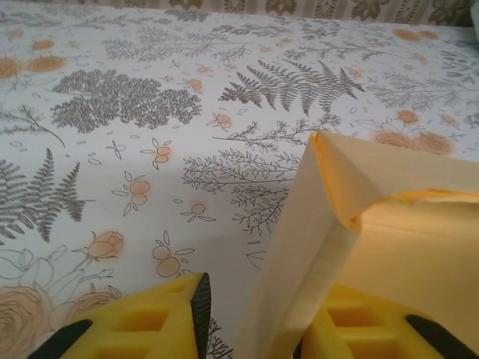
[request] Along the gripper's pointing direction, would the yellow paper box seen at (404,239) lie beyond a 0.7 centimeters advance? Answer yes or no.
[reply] yes
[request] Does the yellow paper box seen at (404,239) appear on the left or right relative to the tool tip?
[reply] right
